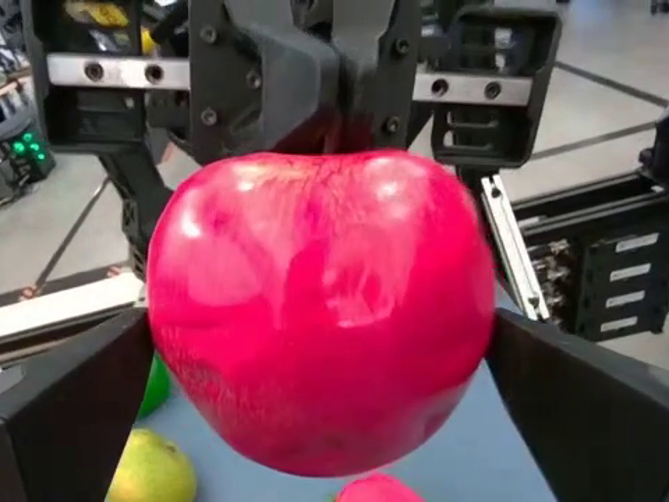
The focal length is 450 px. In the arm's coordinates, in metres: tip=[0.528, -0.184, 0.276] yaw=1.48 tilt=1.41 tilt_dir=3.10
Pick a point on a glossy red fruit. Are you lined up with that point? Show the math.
Glossy red fruit: pixel (322, 267)
Spot straight below the gripper: (322, 333)
Offset right in the image ~ 0.006 m
Offset up in the image ~ -0.020 m (measured parallel to the ground, though from here the point appears above the landing spot)
Image right, in the arm's axes = (cos(yaw), sin(yaw)) = (cos(1.48), sin(1.48)) = (0.091, 0.996)
Image up, in the arm's axes = (-sin(yaw), cos(yaw)) = (-0.996, 0.091)
Move = offset right * image right + offset up * image up = 0.006 * (0.091, 0.996) + (-0.020) * (-0.996, 0.091) = (0.020, 0.004) m
New position = tip + move = (0.528, -0.184) + (0.020, 0.004) = (0.548, -0.180) m
Length of the move = sqrt(0.020**2 + 0.004**2) = 0.02040 m
Lined up (within 0.02 m)? 0.02040 >= 0.02, so no
